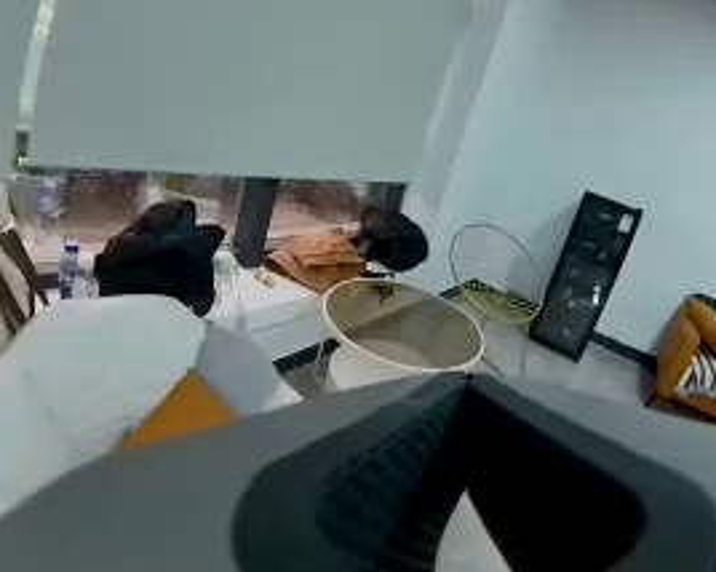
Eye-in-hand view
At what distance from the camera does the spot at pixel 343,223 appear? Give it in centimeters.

It's roughly 221.1cm from the lens.

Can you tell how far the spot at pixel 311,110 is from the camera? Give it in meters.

The depth is 1.394m.

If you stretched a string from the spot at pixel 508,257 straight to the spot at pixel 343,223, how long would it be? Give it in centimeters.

Around 139.8cm, point to point.

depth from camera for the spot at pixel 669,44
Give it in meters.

It's about 1.791m away.

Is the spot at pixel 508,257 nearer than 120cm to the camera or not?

nope

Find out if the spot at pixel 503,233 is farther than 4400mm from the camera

nope

